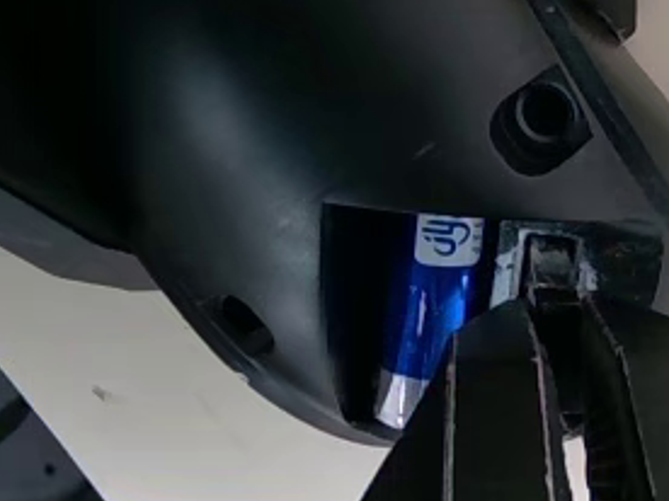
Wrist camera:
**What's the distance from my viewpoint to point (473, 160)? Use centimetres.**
Roughly 9.4 centimetres.

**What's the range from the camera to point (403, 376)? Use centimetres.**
Roughly 11.7 centimetres.

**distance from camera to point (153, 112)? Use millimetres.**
Roughly 105 millimetres.

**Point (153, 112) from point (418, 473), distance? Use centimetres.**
Roughly 5.2 centimetres.

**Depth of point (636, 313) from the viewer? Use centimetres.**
Roughly 9.4 centimetres.

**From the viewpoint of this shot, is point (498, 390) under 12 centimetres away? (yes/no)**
Yes.

